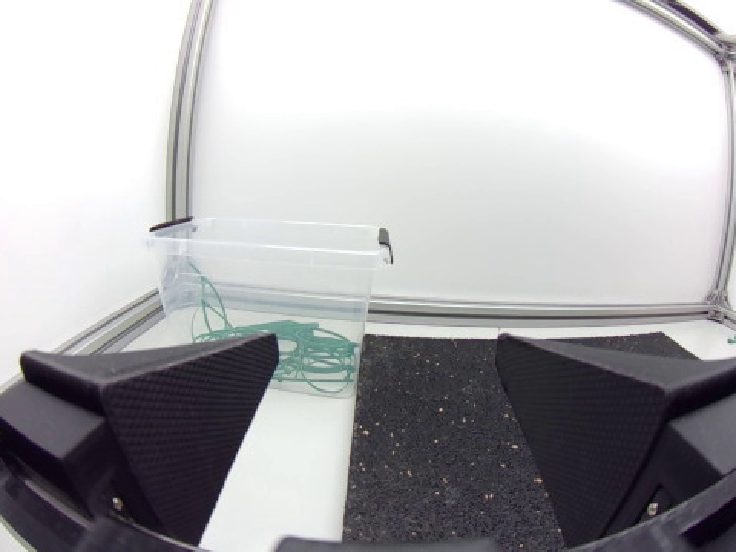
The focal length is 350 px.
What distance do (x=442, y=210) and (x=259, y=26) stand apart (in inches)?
19.81

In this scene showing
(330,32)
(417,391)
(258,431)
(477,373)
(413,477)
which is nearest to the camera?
(413,477)

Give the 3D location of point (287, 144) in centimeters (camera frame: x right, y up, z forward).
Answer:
(-14.7, 23.2, 58.0)

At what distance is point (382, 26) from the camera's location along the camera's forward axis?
51.2 centimetres

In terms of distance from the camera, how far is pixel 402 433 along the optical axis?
1.021 feet

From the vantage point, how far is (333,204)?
0.607 metres

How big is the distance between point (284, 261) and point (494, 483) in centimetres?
27.4

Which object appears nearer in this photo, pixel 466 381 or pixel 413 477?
pixel 413 477

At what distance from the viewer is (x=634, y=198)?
573 millimetres

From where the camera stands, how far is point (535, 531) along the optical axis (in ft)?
0.609

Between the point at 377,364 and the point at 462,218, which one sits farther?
the point at 462,218

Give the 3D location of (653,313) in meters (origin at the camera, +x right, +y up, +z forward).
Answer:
(0.657, -0.103, 0.603)

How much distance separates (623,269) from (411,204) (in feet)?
1.634

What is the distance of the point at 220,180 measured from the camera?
0.601 metres

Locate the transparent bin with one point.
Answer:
(278, 262)

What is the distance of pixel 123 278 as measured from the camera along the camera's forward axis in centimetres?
46.4

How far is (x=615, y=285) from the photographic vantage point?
628 mm

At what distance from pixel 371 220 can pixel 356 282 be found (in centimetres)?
29.9
